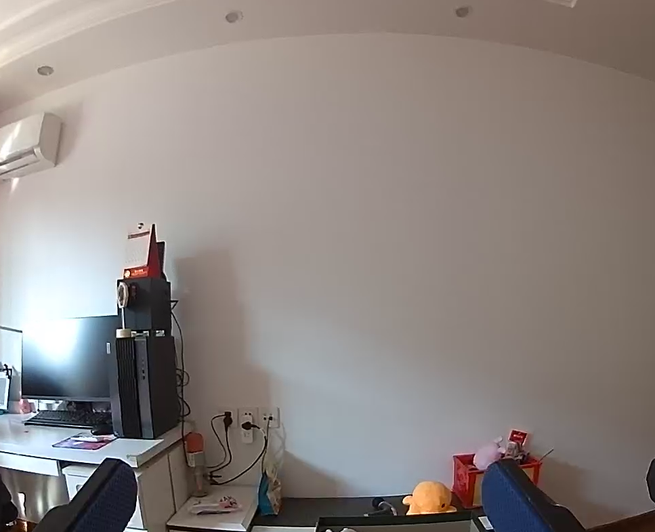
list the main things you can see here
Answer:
monitor, keyboard, black PC tower, wall AC, outlets, plush toy, red basket
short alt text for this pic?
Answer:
Room with a computer desk against a bare wall
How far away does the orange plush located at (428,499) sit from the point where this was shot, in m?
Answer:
roughly 1.26 meters
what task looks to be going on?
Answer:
Unclear, gripper isn't holding anything visible
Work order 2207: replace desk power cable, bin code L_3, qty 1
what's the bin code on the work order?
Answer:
L_3
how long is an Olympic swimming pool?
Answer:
50 metres
